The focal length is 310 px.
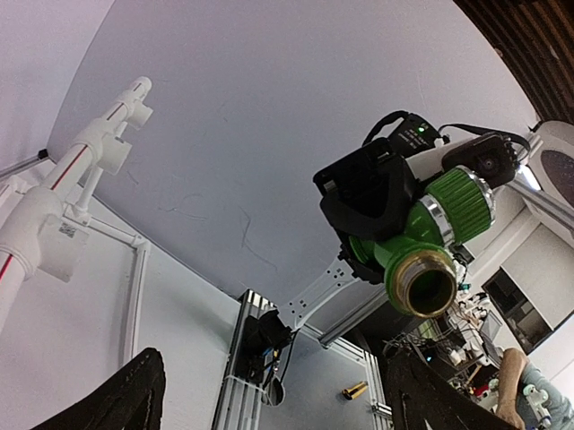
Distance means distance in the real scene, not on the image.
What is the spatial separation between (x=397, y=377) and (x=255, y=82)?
65.4 cm

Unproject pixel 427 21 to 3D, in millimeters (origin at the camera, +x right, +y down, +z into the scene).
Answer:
(335, -427, 545)

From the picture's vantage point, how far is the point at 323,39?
58.8cm

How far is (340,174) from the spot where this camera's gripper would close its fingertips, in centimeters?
15.6

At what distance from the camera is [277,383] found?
67.7 cm

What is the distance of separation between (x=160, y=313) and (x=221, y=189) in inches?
13.07

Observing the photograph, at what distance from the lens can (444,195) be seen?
14.0cm

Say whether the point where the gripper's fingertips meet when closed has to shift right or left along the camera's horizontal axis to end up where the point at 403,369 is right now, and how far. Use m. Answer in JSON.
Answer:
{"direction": "right", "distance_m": 0.039}

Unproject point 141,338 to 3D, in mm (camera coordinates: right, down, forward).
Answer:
(-284, 265, 548)

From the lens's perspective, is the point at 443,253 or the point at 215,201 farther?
the point at 215,201

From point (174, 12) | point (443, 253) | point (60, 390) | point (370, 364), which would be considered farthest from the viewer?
point (370, 364)

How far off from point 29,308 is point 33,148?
48.9 centimetres

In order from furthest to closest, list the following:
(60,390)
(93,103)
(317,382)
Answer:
(317,382) → (93,103) → (60,390)

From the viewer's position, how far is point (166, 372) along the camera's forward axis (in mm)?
526

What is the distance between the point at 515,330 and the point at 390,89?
192.56 inches

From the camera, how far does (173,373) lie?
21.08 inches

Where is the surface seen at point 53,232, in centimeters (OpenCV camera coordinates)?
(-14.2, 1.4, 15.6)

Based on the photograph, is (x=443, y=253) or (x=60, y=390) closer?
(x=443, y=253)

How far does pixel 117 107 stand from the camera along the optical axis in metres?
0.344

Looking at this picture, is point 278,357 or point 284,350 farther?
point 284,350

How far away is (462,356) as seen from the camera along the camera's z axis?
2.724 metres

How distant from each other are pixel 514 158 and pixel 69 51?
2.756ft

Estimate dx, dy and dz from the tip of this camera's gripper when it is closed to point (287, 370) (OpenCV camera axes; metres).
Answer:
(0.022, 0.380, 0.650)

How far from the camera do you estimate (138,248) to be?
0.720 m

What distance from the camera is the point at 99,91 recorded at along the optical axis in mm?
654

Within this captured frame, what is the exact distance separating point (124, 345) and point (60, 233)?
1.505ft

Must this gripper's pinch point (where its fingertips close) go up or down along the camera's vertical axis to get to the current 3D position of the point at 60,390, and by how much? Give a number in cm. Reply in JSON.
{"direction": "down", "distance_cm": 24.5}
